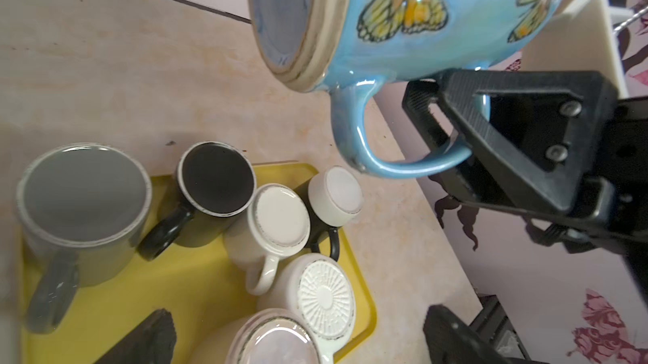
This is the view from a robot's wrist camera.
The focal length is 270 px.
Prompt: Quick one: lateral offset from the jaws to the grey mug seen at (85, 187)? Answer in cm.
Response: left 14.7 centimeters

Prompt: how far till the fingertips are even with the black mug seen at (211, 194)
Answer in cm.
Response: approx. 16.0 centimeters

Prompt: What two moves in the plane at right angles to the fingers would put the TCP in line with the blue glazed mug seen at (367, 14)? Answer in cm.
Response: right 2.2 centimeters; up 9.1 centimeters

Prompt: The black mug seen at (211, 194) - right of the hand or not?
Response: no

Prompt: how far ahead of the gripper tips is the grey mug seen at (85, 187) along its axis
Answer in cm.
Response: approx. 10.5 centimeters

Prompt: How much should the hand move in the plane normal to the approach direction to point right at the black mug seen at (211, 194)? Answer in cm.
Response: left 8.0 centimeters; down 4.5 centimeters

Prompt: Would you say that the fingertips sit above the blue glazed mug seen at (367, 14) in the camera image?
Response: no

